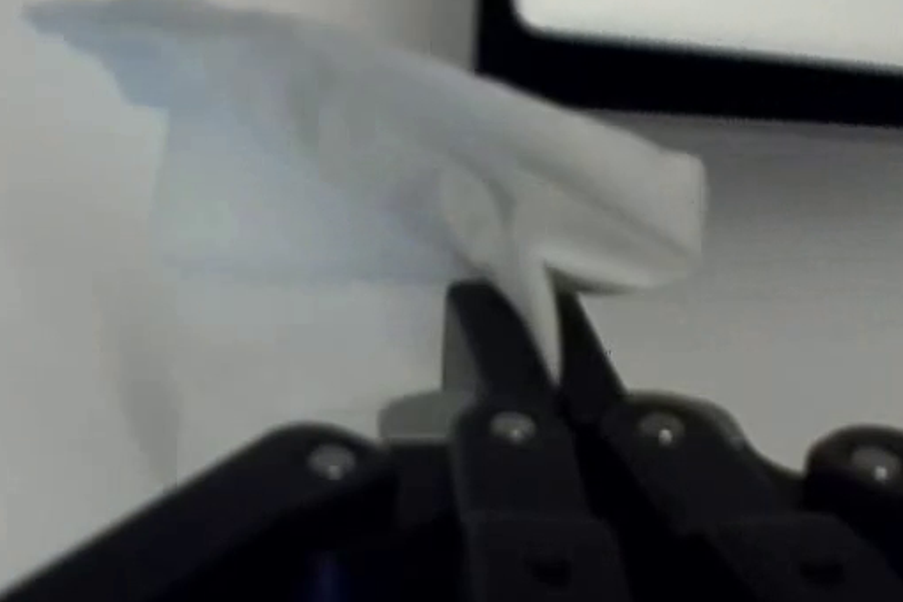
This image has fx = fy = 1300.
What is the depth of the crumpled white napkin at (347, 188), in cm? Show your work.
Real size ≈ 3.5 cm
Opposite edges: (323, 284), (386, 42)
Size in pixels = √((386 - 323)² + (284 - 42)²) = 250 px
Depth = focal length × real size / size in pixels = 1300 × 3.5 / 250 = 18.2 cm
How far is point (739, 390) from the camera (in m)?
0.23
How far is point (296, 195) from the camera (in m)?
0.18
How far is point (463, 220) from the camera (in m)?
0.17
